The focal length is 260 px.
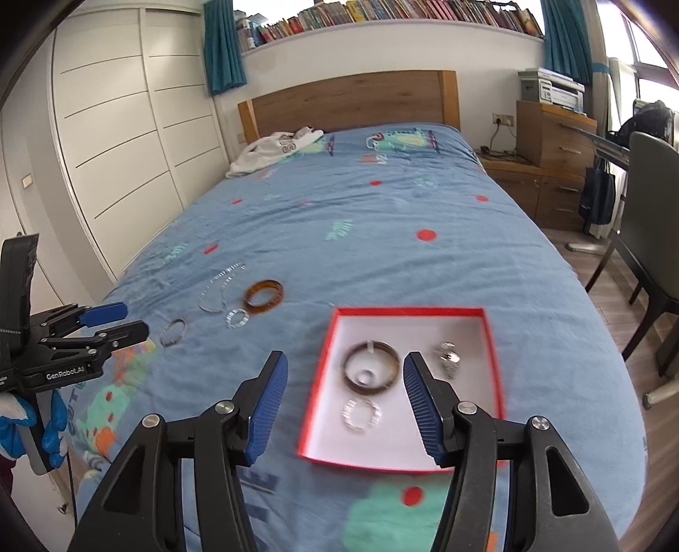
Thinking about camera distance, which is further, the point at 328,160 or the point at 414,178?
the point at 328,160

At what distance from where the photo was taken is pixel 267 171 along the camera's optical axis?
1246 mm

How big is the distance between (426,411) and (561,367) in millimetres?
311

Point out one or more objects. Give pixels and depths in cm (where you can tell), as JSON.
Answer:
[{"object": "amber bangle", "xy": [263, 297]}, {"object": "wooden headboard", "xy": [348, 99], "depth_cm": 141.8}, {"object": "twisted silver ring", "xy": [362, 414]}, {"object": "white garment", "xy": [276, 148], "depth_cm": 133.7}, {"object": "wooden dresser", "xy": [552, 139]}, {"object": "brown bangle", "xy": [352, 374]}]

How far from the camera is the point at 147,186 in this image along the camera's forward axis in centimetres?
111.3

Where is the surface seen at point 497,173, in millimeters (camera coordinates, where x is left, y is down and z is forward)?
(-904, -692, 1261)

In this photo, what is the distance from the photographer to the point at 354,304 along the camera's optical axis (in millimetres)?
407

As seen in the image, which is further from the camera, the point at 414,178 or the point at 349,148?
the point at 349,148

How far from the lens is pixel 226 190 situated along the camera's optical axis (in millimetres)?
1143

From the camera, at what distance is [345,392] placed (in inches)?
11.86

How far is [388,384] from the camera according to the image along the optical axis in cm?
29.5

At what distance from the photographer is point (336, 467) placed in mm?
229

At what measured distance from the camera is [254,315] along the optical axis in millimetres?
423

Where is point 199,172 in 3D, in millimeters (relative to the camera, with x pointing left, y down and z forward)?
(1073, -859, 1567)

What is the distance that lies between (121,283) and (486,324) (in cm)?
105.3

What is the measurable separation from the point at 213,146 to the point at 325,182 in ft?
4.791

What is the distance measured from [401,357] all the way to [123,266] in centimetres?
143.6

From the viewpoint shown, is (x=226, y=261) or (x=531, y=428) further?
(x=226, y=261)
